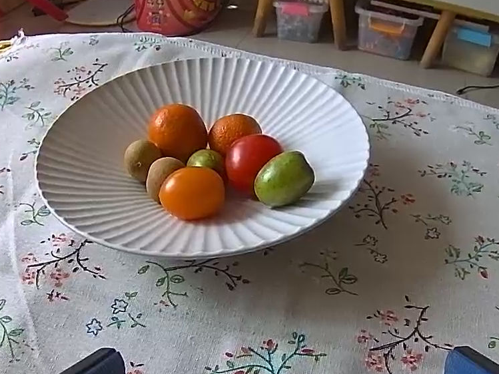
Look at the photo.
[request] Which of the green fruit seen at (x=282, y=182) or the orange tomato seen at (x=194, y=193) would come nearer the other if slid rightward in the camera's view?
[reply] the orange tomato
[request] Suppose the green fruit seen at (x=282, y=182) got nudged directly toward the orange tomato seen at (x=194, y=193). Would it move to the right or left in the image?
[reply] left
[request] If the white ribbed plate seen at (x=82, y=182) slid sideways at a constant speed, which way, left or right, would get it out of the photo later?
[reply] right
